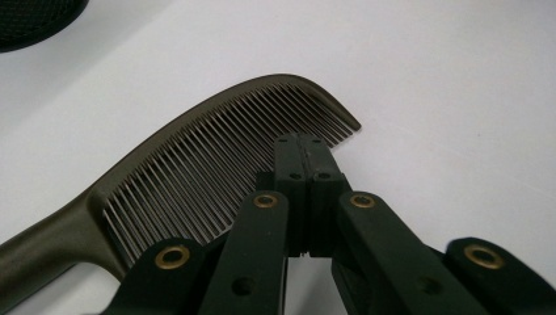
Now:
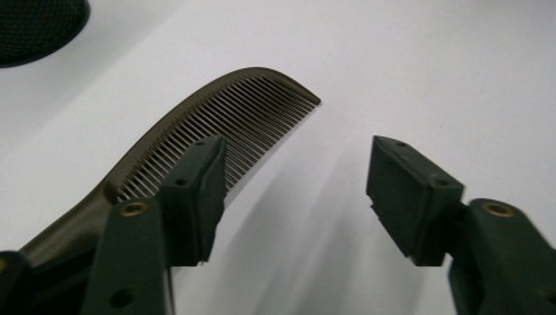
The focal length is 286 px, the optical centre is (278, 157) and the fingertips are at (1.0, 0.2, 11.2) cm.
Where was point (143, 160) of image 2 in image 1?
[140, 169]
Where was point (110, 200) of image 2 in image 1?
[93, 212]
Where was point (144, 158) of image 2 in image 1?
[142, 166]
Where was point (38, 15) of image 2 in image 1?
out of view
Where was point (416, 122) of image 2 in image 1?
[449, 129]
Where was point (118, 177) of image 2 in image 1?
[108, 186]
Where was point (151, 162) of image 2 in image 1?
[149, 172]
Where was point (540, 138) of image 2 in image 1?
out of view
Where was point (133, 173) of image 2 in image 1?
[126, 183]
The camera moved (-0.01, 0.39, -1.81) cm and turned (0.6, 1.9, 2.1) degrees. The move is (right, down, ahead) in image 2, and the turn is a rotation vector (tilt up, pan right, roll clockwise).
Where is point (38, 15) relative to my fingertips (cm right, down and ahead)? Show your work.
Match in image 1: out of view, so can't triangulate
Estimated depth ≈ 16.5 cm
Right of the camera ≈ -14.0 cm
Down from the camera ≈ -8.3 cm
Offset = (right, down, depth) − fingertips = (-14.0, -8.3, 16.5) − (1.0, 0.2, 11.2) = (-15.0, -8.5, 5.3) cm
Would closing now pinch that exact spot? no
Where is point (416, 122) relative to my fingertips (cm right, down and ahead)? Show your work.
Match in image 1: (449, 129)
Lens distortion: small
With the camera's turn undone = (449, 129) rotated by (-0.6, -1.9, -2.1) degrees = (435, 127)
Shift in x = 435 − 416 = 19 px
Pixels from centre = 435 − 278 = 157 px
Depth = (focal length × move right − pixels from centre × move ahead) / shift = (286 × (-0.01) − 157 × (-1.81)) / 19 = (-2.86 − (-284.17)) / 19 = 281.31 / 19 = 14.8 cm
Right of the camera = (x − centre x) × depth / focal length = (416 − 278) × 14.8 / 286 = 7.1 cm
Down from the camera = (y − centre y) × depth / focal length = (122 − 157) × 14.8 / 286 = -1.8 cm
Offset = (right, down, depth) − fingertips = (7.1, -1.8, 14.8) − (1.0, 0.2, 11.2) = (6.1, -2.0, 3.6) cm
Would closing now pinch that exact spot? no
